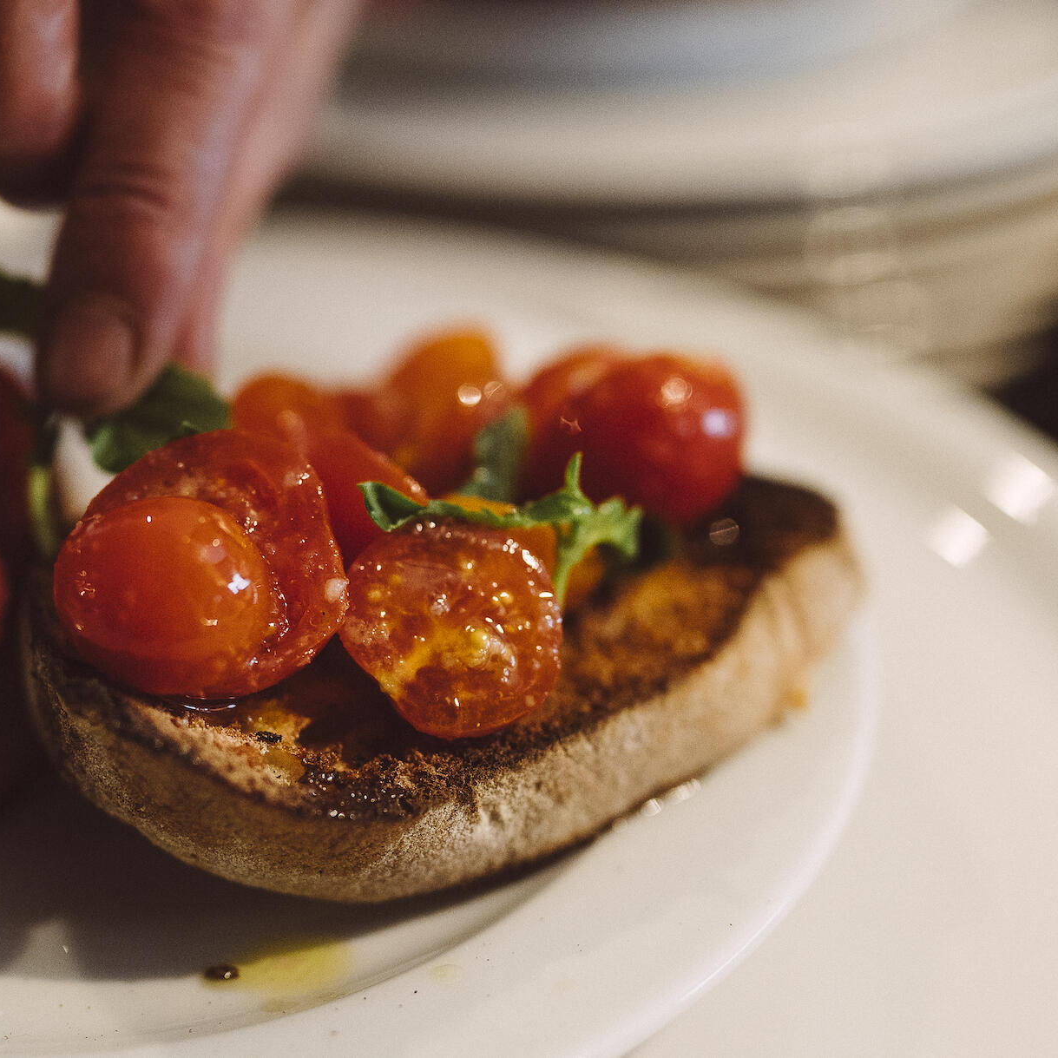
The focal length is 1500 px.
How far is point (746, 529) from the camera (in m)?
0.236
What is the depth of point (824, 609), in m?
0.224
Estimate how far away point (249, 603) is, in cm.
18.0
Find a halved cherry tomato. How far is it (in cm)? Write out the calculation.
Pixel: (266, 522)
Edge pixels: (193, 436), (320, 647)
Size in the image = √((320 − 193)² + (647 − 436)²) = 246 px
Actual size ≈ 3.1 cm
Distance = focal length × actual size / size in the image = 1500 × 3.1 / 246 = 18.9 cm
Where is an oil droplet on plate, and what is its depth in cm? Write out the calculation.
Pixel: (287, 973)
Edge pixels: (206, 982), (348, 967)
Size in the image = √((348 − 206)² + (982 − 967)²) = 143 px
Actual size ≈ 1.8 cm
Distance = focal length × actual size / size in the image = 1500 × 1.8 / 143 = 18.9 cm
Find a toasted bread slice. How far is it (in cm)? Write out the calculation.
Pixel: (481, 792)
Edge pixels: (106, 811), (844, 623)
Size in the image = √((844 − 106)² + (811 − 623)²) = 762 px
Actual size ≈ 9.9 cm
Distance = focal length × actual size / size in the image = 1500 × 9.9 / 762 = 19.5 cm
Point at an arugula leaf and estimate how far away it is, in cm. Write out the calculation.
Pixel: (542, 511)
Edge pixels: (364, 502), (637, 529)
Size in the image = √((637 − 364)² + (529 − 502)²) = 274 px
Actual size ≈ 3.7 cm
Distance = focal length × actual size / size in the image = 1500 × 3.7 / 274 = 20.3 cm
